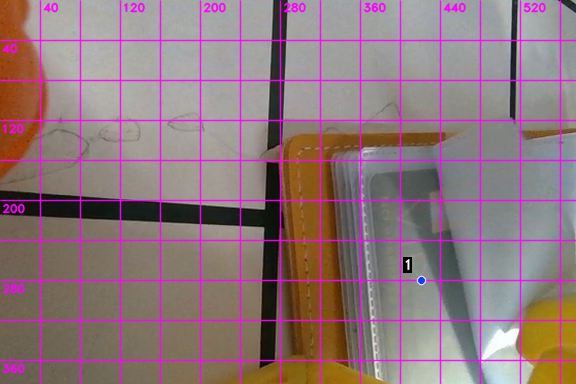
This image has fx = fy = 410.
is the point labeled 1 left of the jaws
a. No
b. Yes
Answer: a
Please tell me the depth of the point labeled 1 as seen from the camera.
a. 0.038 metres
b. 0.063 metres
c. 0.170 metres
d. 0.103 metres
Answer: d
